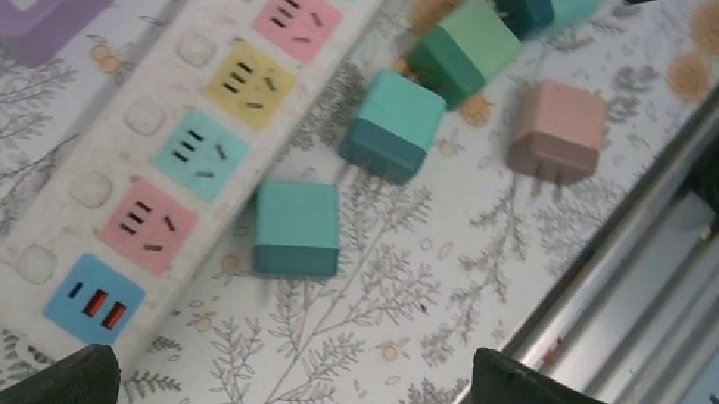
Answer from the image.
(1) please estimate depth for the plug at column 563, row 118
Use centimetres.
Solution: 30.5 centimetres
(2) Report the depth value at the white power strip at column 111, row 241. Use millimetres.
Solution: 262 millimetres
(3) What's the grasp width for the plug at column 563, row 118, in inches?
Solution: 1.8 inches
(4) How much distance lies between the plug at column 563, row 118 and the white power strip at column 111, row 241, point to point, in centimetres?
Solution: 24.1 centimetres
